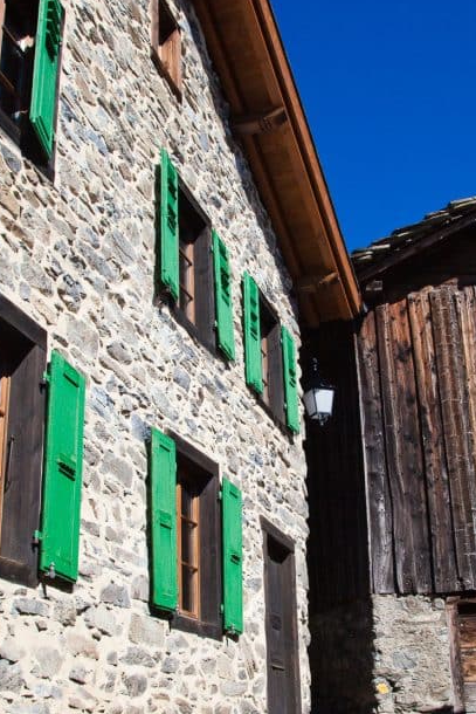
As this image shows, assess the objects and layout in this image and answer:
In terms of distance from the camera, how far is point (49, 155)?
6.08 m

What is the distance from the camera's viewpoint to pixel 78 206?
641cm

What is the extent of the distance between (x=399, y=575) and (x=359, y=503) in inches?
43.8

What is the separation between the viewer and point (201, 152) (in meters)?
9.29

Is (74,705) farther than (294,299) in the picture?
No

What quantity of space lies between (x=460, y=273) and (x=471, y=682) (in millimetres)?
5738

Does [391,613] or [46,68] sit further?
[391,613]

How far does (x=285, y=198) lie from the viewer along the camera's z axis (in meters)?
11.3

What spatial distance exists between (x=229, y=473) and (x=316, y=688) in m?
5.97

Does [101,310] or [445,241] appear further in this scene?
[445,241]

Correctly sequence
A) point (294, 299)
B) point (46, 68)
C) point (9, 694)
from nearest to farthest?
point (9, 694)
point (46, 68)
point (294, 299)

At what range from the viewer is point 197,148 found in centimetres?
918

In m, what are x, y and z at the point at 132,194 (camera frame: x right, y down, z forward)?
(-0.79, -1.22, 7.40)

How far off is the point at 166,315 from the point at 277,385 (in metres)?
3.25

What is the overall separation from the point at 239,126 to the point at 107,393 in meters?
4.99

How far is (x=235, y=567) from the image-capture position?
797 cm

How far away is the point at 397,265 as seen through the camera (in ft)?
45.4

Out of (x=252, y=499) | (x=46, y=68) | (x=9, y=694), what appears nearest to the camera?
(x=9, y=694)

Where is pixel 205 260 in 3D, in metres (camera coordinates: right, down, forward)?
(-0.30, -0.89, 8.97)

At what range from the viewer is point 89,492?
19.3 ft

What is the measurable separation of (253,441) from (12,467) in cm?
422

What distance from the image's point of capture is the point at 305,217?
11.5 m

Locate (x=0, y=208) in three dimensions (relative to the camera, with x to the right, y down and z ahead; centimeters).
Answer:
(-130, -81, 539)
